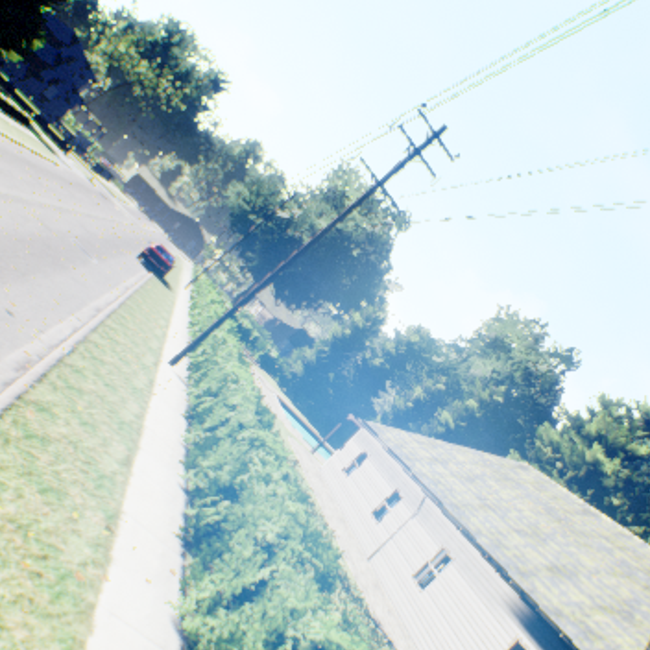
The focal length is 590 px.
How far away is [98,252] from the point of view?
88.3ft

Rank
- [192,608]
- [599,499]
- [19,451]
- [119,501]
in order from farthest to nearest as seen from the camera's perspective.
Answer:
[599,499]
[119,501]
[19,451]
[192,608]

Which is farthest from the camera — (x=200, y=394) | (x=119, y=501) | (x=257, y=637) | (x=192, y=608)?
(x=200, y=394)

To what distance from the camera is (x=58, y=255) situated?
19156 millimetres

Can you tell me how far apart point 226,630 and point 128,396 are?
7.61 metres

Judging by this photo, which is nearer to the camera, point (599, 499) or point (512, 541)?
point (512, 541)

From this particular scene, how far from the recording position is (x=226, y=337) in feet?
76.4

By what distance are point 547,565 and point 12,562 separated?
15446 mm

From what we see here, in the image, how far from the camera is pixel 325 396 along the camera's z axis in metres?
55.8

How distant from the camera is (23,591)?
17.8 ft

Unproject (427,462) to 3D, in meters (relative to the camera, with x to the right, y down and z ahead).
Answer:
(4.59, 6.12, 25.26)

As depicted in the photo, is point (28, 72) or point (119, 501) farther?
point (28, 72)

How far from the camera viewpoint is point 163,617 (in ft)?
22.6

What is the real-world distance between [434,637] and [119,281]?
17.9 m

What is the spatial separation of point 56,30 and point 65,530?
91573mm

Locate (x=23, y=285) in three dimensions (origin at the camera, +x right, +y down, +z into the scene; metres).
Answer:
(-6.25, -0.75, 13.61)

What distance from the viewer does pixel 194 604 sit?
7.71 meters

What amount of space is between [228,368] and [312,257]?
49.7m

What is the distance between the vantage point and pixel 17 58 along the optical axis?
189 feet

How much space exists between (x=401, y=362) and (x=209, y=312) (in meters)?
28.2

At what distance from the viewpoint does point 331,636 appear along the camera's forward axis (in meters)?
5.48

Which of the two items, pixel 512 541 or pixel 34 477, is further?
pixel 512 541

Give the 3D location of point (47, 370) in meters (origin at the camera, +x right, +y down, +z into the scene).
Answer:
(-4.44, 0.80, 10.32)
